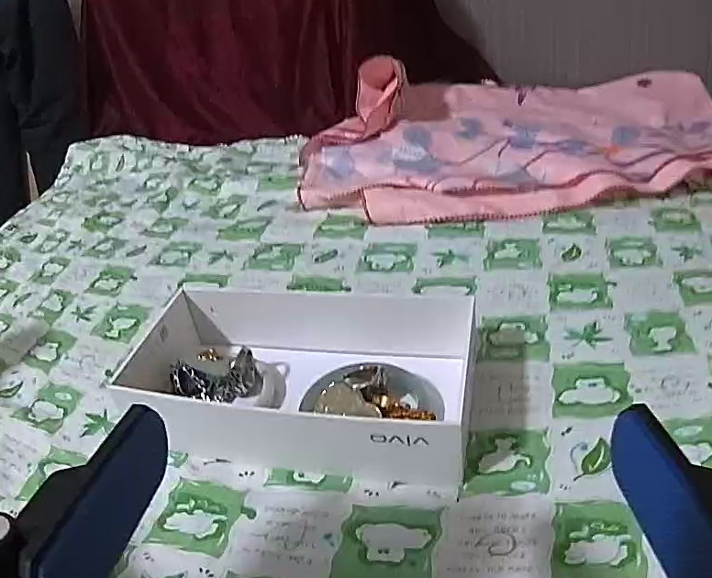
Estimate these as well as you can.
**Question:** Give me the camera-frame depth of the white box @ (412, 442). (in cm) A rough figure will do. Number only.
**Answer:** 24

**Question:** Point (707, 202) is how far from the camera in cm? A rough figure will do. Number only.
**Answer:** 43

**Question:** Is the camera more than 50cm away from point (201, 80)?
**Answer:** Yes

